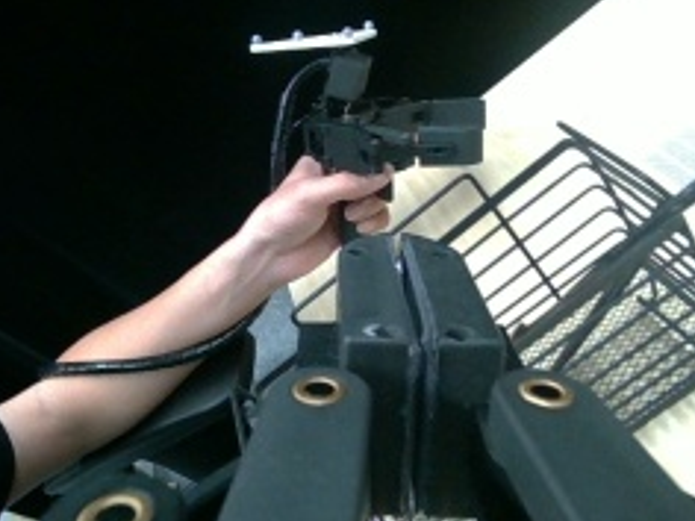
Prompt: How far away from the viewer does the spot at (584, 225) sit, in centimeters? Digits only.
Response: 43.0

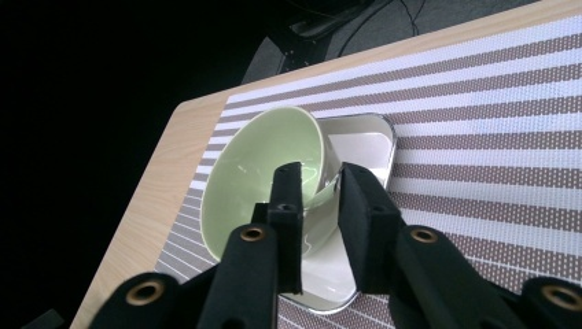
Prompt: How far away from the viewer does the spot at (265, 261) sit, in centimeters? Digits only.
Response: 6.0

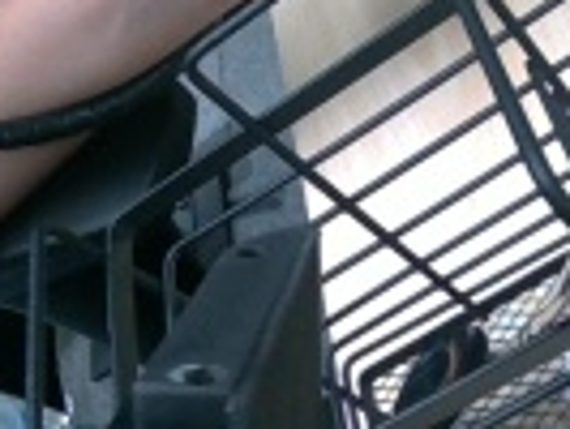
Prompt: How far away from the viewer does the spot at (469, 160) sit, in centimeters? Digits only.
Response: 32.7

